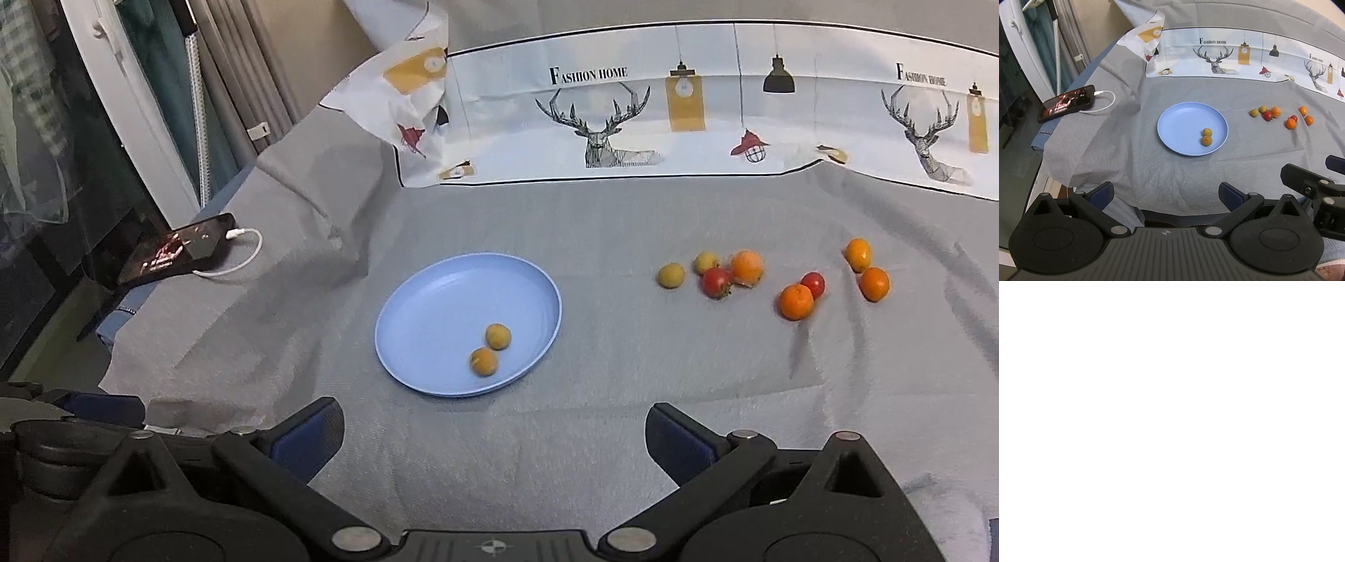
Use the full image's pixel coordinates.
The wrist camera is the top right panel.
Depth estimate for the blue plate at [1178, 125], please. A rough figure will do.
About 0.45 m from the camera.

Report the depth value at the patterned deer-print cloth at [1226, 56]. A rough figure will do.
Around 0.64 m.

how far away is the phone at [1066, 103] from the camera in this shot
A rough figure will do.
That's 0.31 m.

How far is the phone at [1066, 103] to the surface at [1260, 233]? A rough figure will do.
About 0.40 m apart.

what is distance of the surface at [1164, 146] to the camera
A rough figure will do.
0.42 m from the camera.

Where along the depth axis is the surface at [1196, 26], counting from the camera? A rough figure will do.
It's about 0.55 m away.

which is nearer, the surface at [1034, 159] or the surface at [1303, 147]
The surface at [1303, 147] is nearer the lens.

